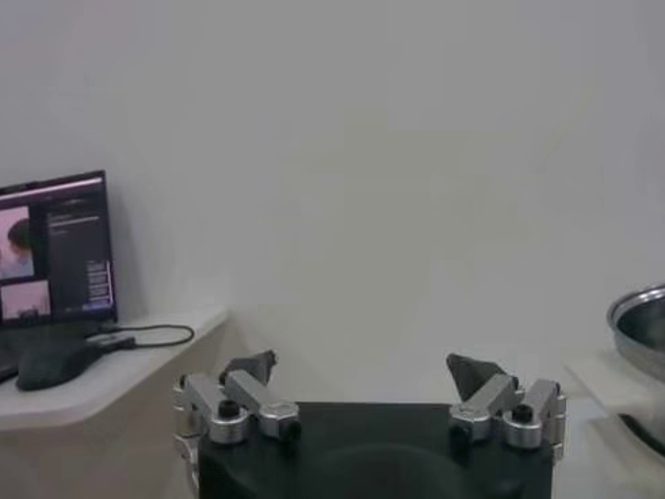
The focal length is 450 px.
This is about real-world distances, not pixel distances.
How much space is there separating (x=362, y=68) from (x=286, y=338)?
1.469 feet

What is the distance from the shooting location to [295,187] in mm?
723

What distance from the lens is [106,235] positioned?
754mm

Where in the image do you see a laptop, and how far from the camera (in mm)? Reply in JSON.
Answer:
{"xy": [19, 259], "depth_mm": 782}

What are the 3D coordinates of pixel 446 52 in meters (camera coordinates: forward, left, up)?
(0.660, -0.171, 0.294)

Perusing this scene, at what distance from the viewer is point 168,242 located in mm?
774

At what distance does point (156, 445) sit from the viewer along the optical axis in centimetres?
81.0

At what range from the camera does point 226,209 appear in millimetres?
749

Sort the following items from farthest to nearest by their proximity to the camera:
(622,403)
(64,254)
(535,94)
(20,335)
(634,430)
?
(64,254) → (20,335) → (535,94) → (634,430) → (622,403)

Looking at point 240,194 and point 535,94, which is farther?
point 240,194

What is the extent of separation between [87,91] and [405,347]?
69.5cm

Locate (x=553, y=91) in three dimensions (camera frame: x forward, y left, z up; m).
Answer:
(0.636, -0.322, 0.229)

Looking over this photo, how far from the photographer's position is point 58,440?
85.1cm

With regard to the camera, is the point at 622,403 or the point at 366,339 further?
the point at 366,339

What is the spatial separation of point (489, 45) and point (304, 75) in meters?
0.28

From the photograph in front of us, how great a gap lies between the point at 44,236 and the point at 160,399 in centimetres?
34.6

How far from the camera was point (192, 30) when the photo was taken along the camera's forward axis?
2.406ft

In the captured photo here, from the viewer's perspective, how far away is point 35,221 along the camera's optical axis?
0.78 m
